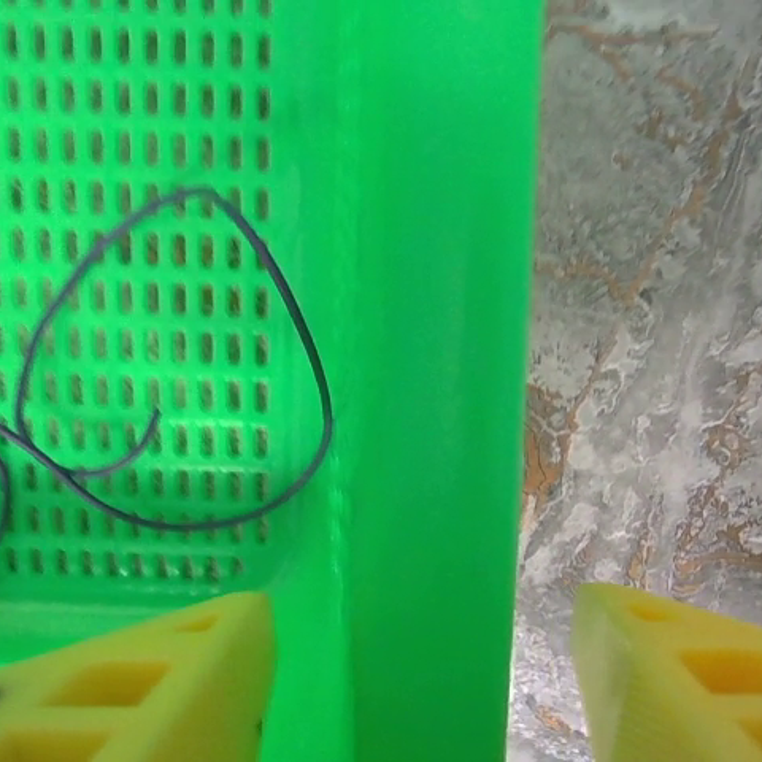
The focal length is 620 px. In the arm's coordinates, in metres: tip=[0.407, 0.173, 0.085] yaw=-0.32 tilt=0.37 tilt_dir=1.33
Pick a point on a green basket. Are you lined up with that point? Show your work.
Green basket: pixel (431, 318)
Going straight down, the gripper lands at: (423, 616)
Error right in the image ≈ 0.002 m
Error up in the image ≈ 0.044 m
Image right, in the arm's axes = (cos(yaw), sin(yaw)) = (cos(-0.32), sin(-0.32)) = (0.949, -0.315)
Image up, in the arm's axes = (-sin(yaw), cos(yaw)) = (0.315, 0.949)
Move = error right * image right + error up * image up = 0.002 * (0.949, -0.315) + 0.044 * (0.315, 0.949) = (0.016, 0.041) m
Goal = tip + move = (0.407, 0.173) + (0.016, 0.041) = (0.423, 0.214) m
Length of the move = sqrt(0.016^2 + 0.041^2) = 0.044 m
Lined up (within 0.02 m)? 0.044 >= 0.02, so no
